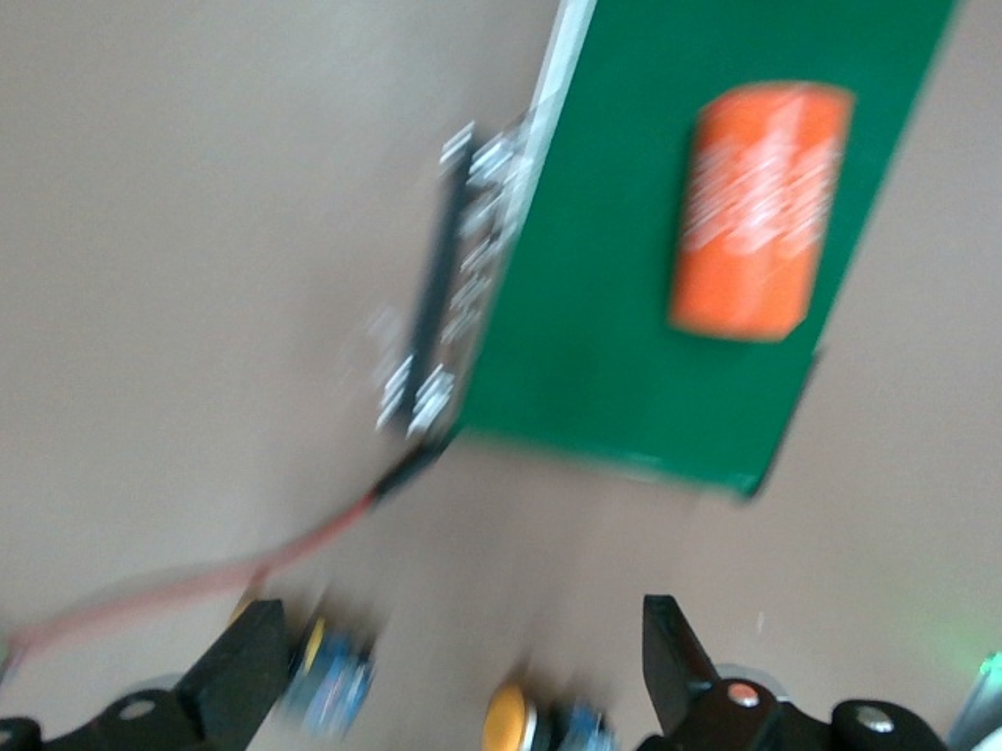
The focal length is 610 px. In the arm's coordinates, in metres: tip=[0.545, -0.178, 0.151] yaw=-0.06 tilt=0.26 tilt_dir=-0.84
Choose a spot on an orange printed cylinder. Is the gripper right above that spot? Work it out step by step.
Orange printed cylinder: pixel (771, 140)
Where the gripper would land: (427, 421)
Gap right in the image ≈ 0.125 m
Gap up in the image ≈ 0.129 m
Image right, in the arm's axes = (cos(yaw), sin(yaw)) = (cos(-0.06), sin(-0.06)) = (0.998, -0.060)
Image up, in the arm's axes = (-sin(yaw), cos(yaw)) = (0.060, 0.998)
Move = gap right · image right + gap up · image up = 0.125 · (0.998, -0.060) + 0.129 · (0.060, 0.998) = (0.132, 0.121) m
Goal = tip + move = (0.545, -0.178) + (0.132, 0.121) = (0.677, -0.057) m
Distance to move = √(0.132² + 0.121²) = 0.179 m
Lined up (within 0.02 m)? 0.179 ≥ 0.02, so no
